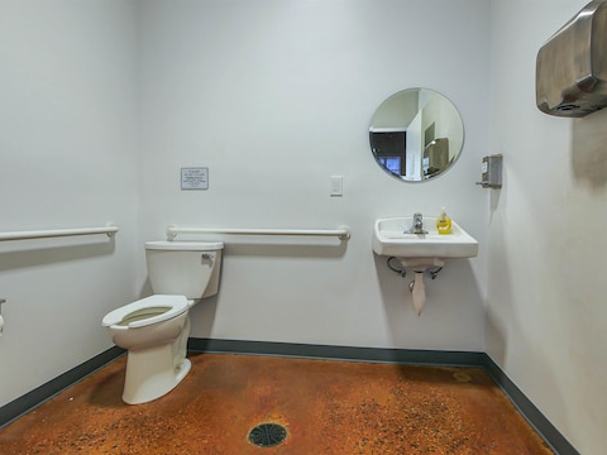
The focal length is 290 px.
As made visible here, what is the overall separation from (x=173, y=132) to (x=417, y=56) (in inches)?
60.8

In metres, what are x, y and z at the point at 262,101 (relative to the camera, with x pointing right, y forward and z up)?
(-0.24, 1.80, 0.77)

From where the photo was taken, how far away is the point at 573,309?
0.97 metres

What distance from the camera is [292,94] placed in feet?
5.82

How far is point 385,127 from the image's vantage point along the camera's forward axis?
1688 millimetres

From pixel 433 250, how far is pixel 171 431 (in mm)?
1372

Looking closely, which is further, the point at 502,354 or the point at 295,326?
the point at 295,326

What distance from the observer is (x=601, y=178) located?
0.87m

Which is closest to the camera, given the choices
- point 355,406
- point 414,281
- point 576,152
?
point 576,152

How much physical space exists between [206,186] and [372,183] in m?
1.02

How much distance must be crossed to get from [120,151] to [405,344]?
2063 millimetres

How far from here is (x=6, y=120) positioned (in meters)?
1.27

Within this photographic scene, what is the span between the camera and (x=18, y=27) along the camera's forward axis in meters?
1.30

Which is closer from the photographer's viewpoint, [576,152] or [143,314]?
[576,152]

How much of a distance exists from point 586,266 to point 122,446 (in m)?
1.79

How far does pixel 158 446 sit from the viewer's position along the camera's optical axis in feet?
3.81

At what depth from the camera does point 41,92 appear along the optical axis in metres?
1.39

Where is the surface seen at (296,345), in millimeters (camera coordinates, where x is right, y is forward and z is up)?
(-36, 1813, -728)

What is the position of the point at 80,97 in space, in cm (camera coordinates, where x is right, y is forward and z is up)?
(-115, 158, 67)

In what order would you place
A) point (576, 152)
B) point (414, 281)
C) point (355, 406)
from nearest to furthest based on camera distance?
point (576, 152) < point (355, 406) < point (414, 281)

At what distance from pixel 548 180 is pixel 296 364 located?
1.55 meters

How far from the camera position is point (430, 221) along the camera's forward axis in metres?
1.63
